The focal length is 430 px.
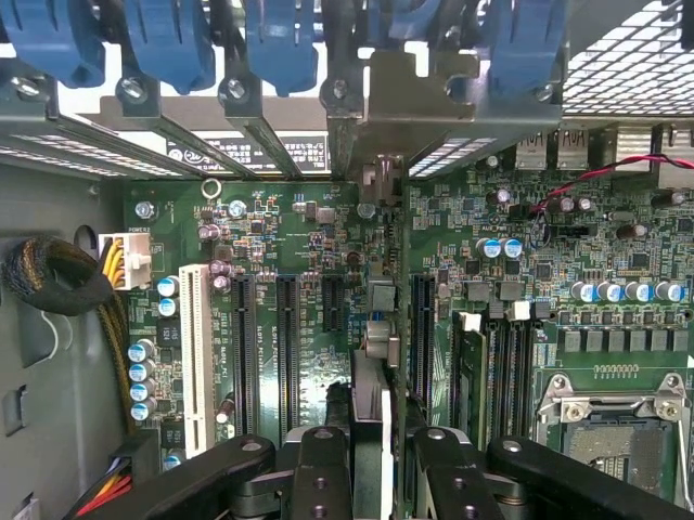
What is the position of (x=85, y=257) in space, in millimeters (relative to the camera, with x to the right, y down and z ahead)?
(-100, -3, 162)

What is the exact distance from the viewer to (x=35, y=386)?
0.15 meters

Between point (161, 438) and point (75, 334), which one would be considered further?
point (161, 438)

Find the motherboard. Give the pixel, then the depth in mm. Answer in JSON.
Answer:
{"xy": [282, 232], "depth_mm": 194}

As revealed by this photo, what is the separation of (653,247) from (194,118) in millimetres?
207

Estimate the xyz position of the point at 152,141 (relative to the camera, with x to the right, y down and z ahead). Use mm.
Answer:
(-54, -35, 118)

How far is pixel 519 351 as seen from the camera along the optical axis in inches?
7.79

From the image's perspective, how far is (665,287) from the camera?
0.19 meters

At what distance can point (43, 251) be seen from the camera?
0.14m

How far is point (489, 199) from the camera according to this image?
0.638ft

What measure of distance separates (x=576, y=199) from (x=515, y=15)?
0.14 meters

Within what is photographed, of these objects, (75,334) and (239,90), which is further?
(75,334)

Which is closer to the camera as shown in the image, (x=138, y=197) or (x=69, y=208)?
(x=69, y=208)

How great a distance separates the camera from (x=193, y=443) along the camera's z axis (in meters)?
0.19

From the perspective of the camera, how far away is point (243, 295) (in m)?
0.19

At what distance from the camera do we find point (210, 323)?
19.4cm

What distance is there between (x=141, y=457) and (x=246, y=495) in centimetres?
11.9

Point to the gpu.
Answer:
(368, 416)

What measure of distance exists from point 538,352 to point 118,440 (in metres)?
0.20
